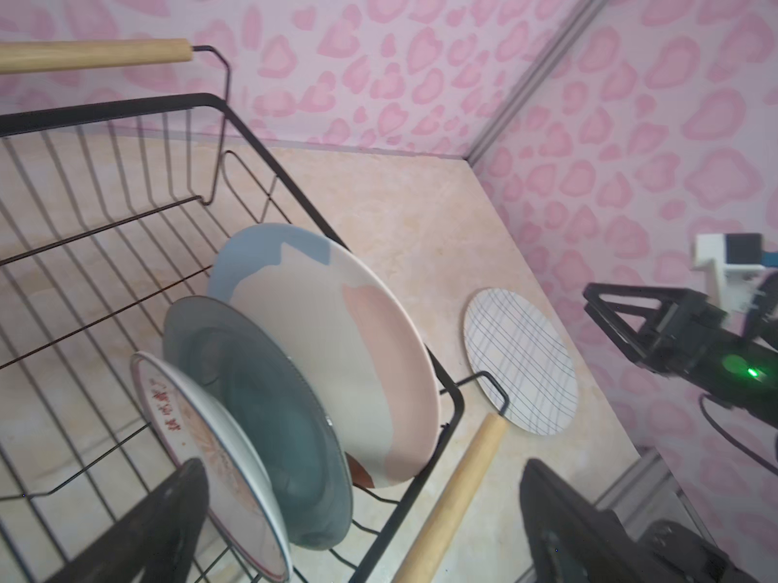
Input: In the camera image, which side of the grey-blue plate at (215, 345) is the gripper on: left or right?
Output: right
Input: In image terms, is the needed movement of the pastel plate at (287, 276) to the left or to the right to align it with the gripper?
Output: right
